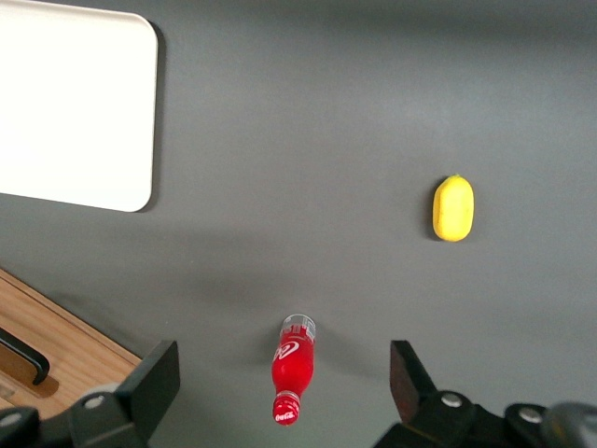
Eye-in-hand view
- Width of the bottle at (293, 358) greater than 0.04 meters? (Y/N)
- Y
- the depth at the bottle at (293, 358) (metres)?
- 0.440 meters
